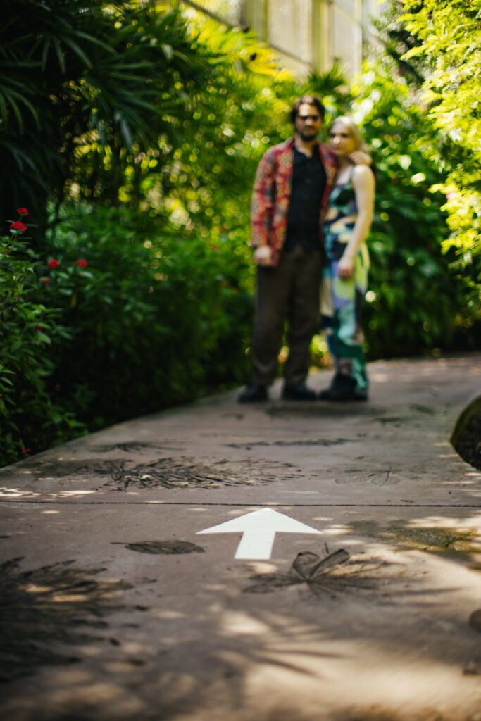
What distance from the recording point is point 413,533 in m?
1.95

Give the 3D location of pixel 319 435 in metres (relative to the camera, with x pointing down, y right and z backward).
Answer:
(0.38, 0.40, -3.45)

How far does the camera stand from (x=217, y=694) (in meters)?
1.19

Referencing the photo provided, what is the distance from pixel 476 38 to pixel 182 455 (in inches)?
80.9

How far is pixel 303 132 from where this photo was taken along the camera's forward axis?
4.42 meters

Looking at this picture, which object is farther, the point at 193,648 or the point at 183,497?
the point at 183,497

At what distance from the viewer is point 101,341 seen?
12.6 ft

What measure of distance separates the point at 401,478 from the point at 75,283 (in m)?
2.14

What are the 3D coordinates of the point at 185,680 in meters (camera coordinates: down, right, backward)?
(0.57, -0.10, -1.23)

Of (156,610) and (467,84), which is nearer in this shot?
(156,610)

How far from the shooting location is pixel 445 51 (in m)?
2.79

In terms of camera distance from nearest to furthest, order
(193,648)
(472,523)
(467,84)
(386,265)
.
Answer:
(193,648)
(472,523)
(467,84)
(386,265)

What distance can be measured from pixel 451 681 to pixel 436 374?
4.93 metres

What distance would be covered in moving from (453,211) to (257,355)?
6.19 feet

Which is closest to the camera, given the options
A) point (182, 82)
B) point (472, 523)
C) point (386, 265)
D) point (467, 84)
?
point (472, 523)

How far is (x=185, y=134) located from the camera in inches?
212

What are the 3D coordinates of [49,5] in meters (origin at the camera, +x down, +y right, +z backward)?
(-1.91, -1.03, -3.70)

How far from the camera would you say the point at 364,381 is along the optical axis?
4613mm

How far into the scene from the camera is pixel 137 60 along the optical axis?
4180mm

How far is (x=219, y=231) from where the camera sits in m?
6.41

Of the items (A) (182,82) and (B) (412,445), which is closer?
(B) (412,445)

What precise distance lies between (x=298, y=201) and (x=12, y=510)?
2.98m

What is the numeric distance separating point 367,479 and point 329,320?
2.15 meters
